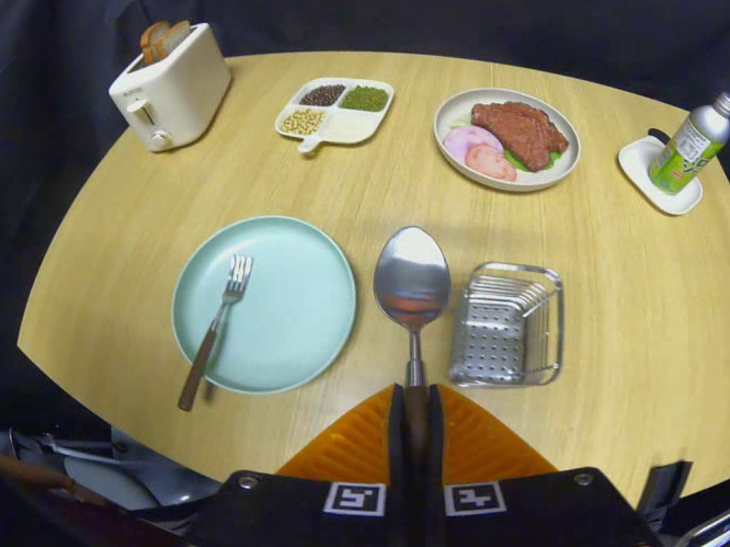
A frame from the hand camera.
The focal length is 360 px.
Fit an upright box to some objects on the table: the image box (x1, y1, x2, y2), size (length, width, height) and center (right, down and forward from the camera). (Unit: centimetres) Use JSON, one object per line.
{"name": "metal grater", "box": [449, 262, 563, 387], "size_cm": [10.7, 8.8, 6.5], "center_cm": [11.9, 6.3, 28.5]}
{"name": "white plate with meat", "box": [434, 88, 581, 192], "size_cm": [19.6, 17.4, 3.7], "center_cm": [17.5, -20.3, 41.0]}

